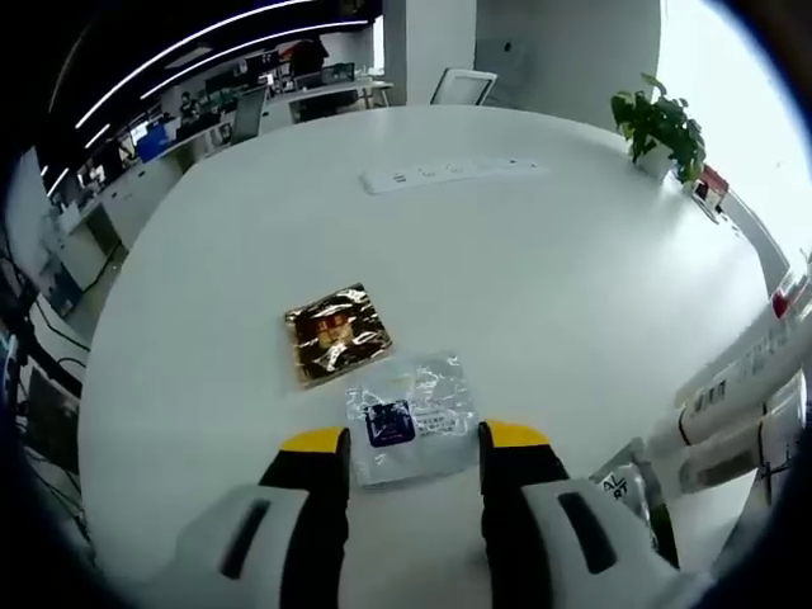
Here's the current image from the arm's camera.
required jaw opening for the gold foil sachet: 63 mm
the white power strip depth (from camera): 331 mm
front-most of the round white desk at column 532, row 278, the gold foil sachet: The gold foil sachet
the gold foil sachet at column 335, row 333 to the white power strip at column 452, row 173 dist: 274 mm
